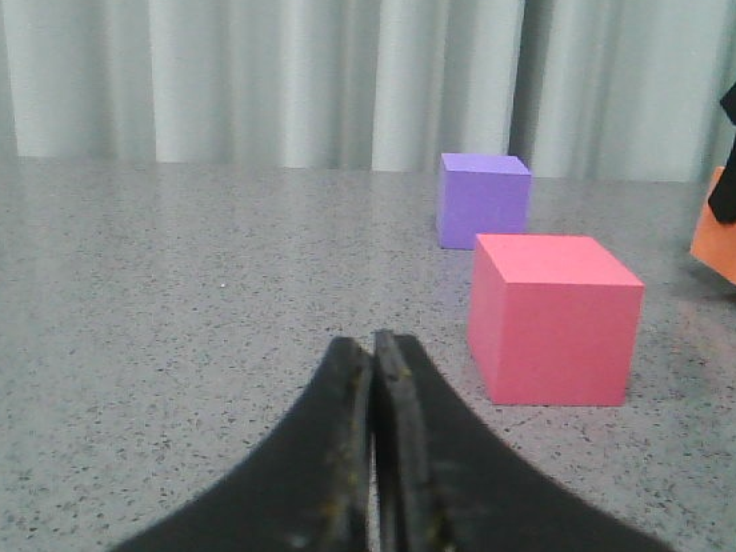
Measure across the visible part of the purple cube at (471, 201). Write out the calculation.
Actual size ~ 6.4 cm
Opposite edges: (439, 199), (526, 205)
Apparent size = sqrt((526 - 439)**2 + (205 - 199)**2) = 87 px
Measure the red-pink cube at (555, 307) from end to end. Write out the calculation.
Actual size ~ 8.2 cm
Opposite edges: (551, 404), (558, 236)
Apparent size = sqrt((558 - 551)**2 + (404 - 236)**2) = 168 px
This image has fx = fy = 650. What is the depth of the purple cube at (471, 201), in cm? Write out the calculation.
Distance from the camera = focal length * actual size / apparent size = 650 * 6.4 / 87 = 47.8 cm
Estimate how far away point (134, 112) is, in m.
0.711
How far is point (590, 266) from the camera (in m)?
0.299
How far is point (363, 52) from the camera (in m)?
0.699
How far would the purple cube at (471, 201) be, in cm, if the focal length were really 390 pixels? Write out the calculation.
Distance from the camera = focal length * actual size / apparent size = 390 * 6.4 / 87 = 28.7 cm
